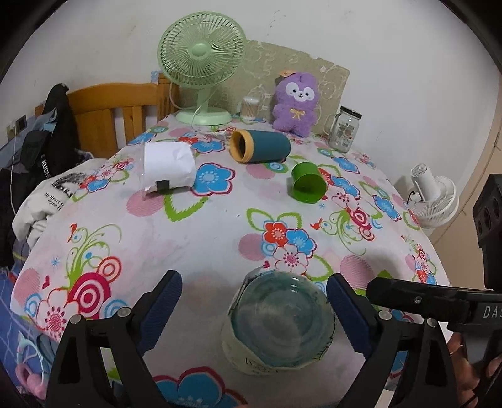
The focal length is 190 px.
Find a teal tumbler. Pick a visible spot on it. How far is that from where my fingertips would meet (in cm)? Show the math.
Where the fingertips would meet: pixel (252, 269), depth ≈ 13.1 cm
Teal tumbler: pixel (258, 145), depth ≈ 31.9 cm
Forward = object depth − fingertip depth = 31.9 − 13.1 = 18.8 cm
Right of the fingertips ≈ 1.1 cm
Down from the fingertips ≈ -16.2 cm
Total distance = √(forward² + right² + down²) = √(18.8² + 1.1² + (-16.2)²) = 24.8 cm
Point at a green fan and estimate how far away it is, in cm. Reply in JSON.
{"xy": [202, 63], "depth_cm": 32.6}
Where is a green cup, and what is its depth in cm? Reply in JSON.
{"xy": [306, 185], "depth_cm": 29.5}
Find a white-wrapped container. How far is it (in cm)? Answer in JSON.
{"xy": [167, 166], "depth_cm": 21.2}
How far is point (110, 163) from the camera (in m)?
0.277
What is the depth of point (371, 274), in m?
0.211
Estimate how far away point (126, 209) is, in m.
0.213
